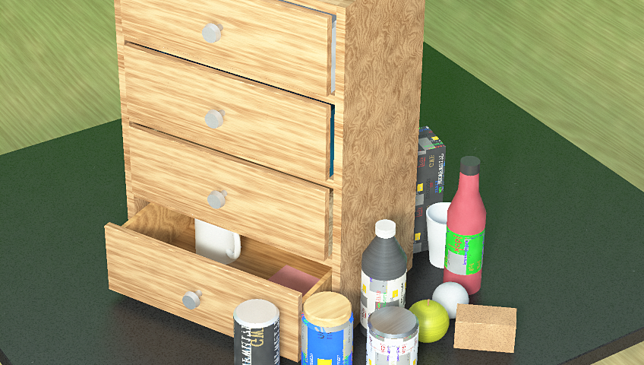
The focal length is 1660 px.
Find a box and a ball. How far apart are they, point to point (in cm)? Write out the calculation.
Box: pixel (485, 328), depth ≈ 246.4 cm
Ball: pixel (450, 296), depth ≈ 251.7 cm
Gap in the image plane ≈ 6.4 cm
Depth gap = 251.7 − 246.4 = 5.3 cm
Distance = √(gap in the image plane² + depth gap²) = √(6.4² + 5.3²) = 8.3 cm
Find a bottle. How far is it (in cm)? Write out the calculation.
Pixel: (382, 273)
Edges: (361, 277), (405, 279)
Size in pixels = √((405 − 361)² + (279 − 277)²) = 44 px
Actual size ≈ 6.6 cm
Depth = focal length × actual size / size in pixels = 1660 × 6.6 / 44 = 249.0 cm
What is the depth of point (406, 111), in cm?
246.4
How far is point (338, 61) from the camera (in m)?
2.237
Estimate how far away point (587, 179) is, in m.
2.889
